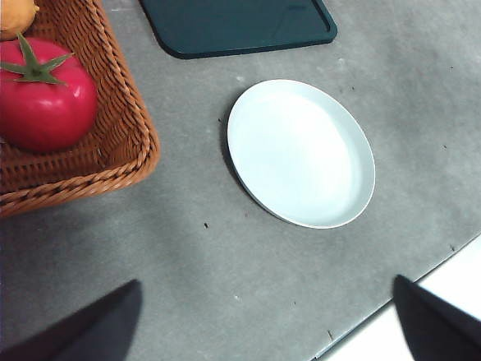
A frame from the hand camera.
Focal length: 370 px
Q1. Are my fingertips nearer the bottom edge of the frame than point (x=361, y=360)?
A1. No.

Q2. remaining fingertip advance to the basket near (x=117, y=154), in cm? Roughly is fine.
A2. Around 20cm.

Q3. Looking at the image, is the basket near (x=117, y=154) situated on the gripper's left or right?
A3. Left.

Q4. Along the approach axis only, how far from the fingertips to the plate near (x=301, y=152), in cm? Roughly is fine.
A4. Around 32cm.

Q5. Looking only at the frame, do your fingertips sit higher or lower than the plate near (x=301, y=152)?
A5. Lower.

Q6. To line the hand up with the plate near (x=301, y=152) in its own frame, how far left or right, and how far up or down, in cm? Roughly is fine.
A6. 4cm to the right / 3cm down.

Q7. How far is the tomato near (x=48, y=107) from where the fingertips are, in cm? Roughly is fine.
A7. Around 22cm.

